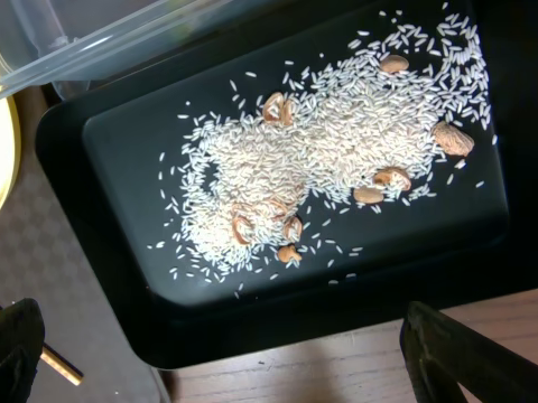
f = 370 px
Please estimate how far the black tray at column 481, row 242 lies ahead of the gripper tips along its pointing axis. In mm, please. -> 134 millimeters
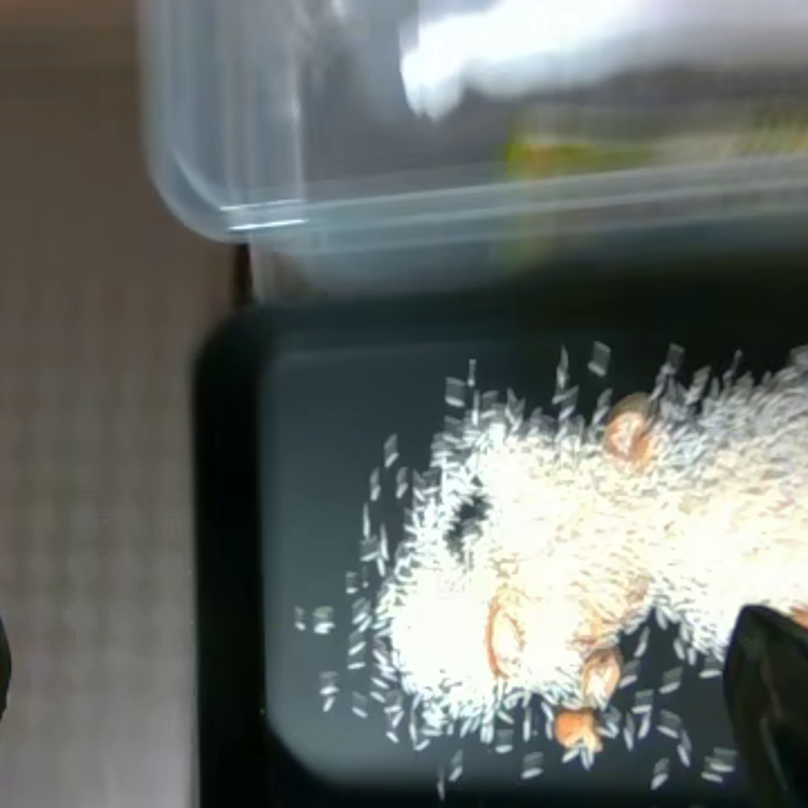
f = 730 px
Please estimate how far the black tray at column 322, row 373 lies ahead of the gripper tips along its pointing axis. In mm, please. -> 177 millimeters
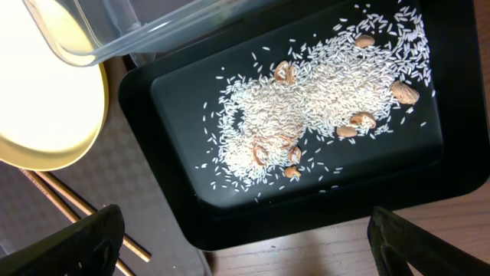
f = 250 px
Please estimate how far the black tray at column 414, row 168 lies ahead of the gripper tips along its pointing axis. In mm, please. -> 134 millimeters
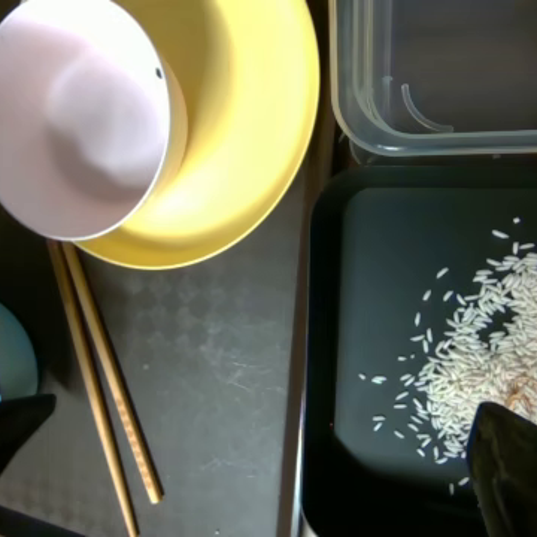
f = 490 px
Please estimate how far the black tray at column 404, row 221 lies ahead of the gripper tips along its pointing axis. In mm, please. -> 154 millimeters
